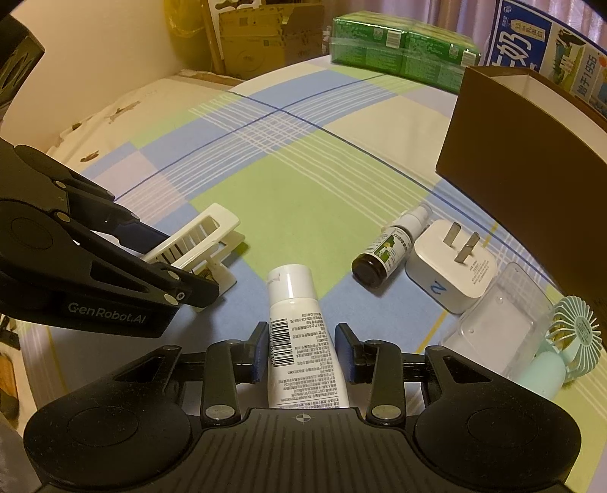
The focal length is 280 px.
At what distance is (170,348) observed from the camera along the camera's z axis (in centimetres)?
8.7

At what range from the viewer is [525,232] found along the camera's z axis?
0.196 m

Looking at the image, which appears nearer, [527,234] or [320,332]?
[320,332]

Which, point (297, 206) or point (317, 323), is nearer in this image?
point (317, 323)

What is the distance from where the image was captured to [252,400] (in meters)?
0.139

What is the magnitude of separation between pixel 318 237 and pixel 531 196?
184 millimetres

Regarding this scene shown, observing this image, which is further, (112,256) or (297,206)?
(297,206)

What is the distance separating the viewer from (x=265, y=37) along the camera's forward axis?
0.852 metres

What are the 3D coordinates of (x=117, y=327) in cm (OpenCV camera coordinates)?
(-6.6, 2.3, 8.4)

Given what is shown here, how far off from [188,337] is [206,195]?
13.1 cm

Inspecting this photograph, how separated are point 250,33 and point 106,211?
116.8cm

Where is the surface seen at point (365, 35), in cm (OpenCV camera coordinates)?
(10.7, -38.8, 36.2)

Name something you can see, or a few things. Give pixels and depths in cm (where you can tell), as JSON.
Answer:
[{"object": "clear plastic case", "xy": [497, 319]}, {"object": "small dark spray bottle", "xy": [384, 253], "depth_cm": 17.3}, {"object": "mint handheld fan", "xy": [565, 345]}, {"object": "white tube", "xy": [299, 334], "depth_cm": 13.0}, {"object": "white plug adapter", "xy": [452, 273], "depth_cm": 16.3}, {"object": "blue-and-white carton", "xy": [538, 42]}]

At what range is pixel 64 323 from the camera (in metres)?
0.064

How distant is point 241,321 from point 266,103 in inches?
11.99

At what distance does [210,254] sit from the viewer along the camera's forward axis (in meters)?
0.177

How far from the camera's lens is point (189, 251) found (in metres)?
0.170

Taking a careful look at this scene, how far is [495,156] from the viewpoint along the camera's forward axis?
186 mm
